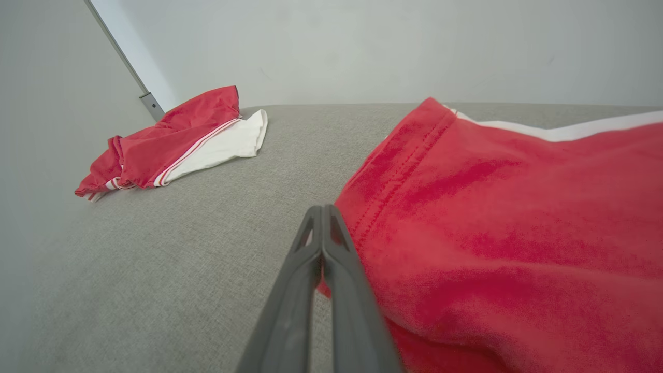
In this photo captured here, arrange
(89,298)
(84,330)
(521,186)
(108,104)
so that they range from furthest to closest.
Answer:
1. (108,104)
2. (89,298)
3. (84,330)
4. (521,186)

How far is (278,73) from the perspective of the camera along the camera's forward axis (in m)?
0.624

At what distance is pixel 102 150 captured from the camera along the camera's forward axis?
31.92 inches

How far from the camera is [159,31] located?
30.18 inches

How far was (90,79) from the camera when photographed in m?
0.748

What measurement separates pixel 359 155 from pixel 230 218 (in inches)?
4.92

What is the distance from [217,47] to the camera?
2.236 ft

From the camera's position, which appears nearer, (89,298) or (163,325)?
(163,325)

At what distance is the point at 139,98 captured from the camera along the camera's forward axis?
86.0cm

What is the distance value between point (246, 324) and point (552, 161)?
192mm

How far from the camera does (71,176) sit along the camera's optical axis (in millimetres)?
761

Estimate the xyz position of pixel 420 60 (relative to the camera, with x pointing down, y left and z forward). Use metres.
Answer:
(-0.251, -0.153, 0.436)

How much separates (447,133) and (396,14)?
37.7 cm

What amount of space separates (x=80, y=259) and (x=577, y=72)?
65.6 cm

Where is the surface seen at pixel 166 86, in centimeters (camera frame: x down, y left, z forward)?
(-44.0, 61.4, 91.8)

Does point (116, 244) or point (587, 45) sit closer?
point (116, 244)

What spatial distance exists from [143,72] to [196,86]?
203 mm

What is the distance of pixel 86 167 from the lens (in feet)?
2.580

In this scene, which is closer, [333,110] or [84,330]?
[84,330]

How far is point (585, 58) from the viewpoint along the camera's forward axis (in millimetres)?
322

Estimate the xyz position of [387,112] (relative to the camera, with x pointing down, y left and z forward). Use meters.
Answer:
(-0.107, -0.063, 0.291)

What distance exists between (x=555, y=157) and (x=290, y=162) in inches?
8.10

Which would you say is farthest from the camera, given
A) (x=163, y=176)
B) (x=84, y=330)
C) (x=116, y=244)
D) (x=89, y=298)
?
(x=163, y=176)
